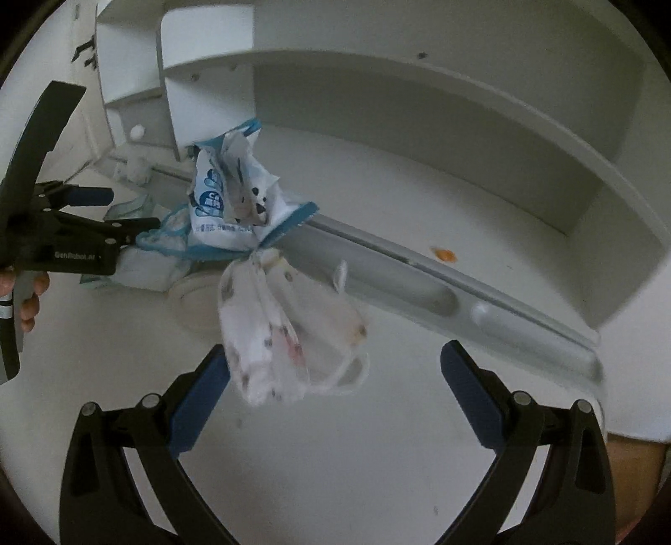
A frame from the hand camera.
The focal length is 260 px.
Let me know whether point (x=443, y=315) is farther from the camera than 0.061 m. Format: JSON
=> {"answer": true}
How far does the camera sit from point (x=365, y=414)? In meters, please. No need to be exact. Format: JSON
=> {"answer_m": 0.11}
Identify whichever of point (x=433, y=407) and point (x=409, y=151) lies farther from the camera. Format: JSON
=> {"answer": "point (x=409, y=151)"}
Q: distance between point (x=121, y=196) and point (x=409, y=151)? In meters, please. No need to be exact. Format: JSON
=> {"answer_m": 0.34}
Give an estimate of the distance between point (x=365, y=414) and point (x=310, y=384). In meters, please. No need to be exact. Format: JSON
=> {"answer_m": 0.03}
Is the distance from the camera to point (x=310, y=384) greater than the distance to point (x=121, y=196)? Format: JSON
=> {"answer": false}
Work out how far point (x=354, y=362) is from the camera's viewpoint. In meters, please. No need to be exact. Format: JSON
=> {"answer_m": 0.13}
